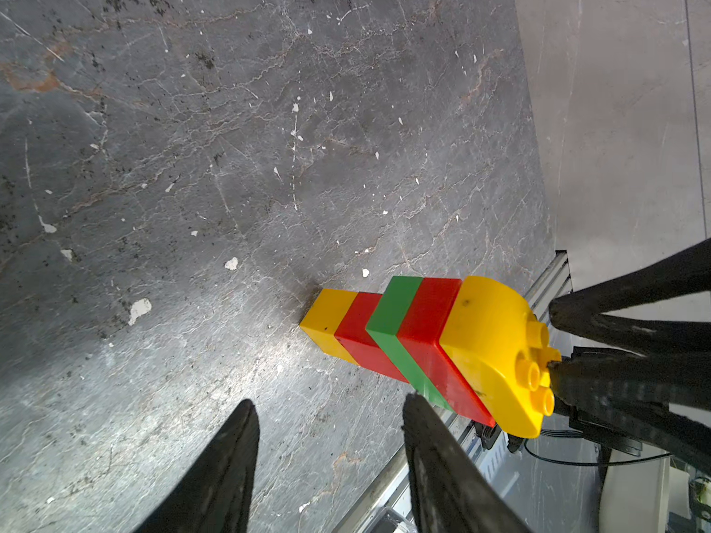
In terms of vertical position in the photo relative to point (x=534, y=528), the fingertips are further up.
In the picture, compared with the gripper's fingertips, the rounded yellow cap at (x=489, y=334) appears higher.
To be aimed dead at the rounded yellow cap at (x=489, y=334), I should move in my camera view up.
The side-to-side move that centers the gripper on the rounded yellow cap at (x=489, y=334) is 57 mm to the right.
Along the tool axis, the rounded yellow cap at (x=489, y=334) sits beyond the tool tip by 24 mm.
